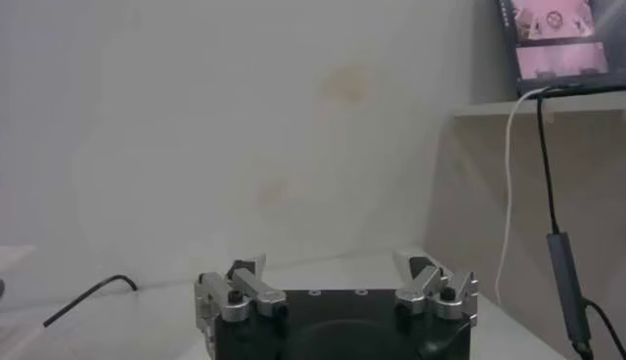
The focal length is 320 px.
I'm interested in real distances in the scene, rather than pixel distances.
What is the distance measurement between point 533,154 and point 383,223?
35.0 cm

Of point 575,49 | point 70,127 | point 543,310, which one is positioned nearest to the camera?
point 70,127

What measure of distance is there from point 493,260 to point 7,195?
920 millimetres

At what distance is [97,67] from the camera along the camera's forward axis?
50.7 cm

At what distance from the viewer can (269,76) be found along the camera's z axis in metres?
0.559

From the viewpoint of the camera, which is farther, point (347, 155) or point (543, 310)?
point (543, 310)

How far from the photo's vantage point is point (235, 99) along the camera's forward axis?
0.554 meters

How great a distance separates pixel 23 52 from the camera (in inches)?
19.21

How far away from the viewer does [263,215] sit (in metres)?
0.594

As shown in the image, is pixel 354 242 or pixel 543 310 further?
pixel 543 310

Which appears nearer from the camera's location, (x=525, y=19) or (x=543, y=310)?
(x=525, y=19)

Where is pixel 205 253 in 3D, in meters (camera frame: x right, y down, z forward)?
(-0.199, 0.123, 0.583)

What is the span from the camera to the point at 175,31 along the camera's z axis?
520mm

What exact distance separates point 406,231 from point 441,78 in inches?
12.12

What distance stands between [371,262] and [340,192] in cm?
14.3

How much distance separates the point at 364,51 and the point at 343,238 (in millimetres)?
351

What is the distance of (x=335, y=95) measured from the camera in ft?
1.923

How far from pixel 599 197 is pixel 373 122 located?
1.779 ft

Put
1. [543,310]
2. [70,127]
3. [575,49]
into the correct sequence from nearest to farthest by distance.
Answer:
[70,127]
[575,49]
[543,310]

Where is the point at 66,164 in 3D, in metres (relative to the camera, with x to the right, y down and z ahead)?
(-0.407, -0.035, 0.521)

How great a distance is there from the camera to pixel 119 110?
20.58 inches

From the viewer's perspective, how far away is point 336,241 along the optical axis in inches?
24.79

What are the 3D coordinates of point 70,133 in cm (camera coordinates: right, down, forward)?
(-39.5, -8.5, 51.5)
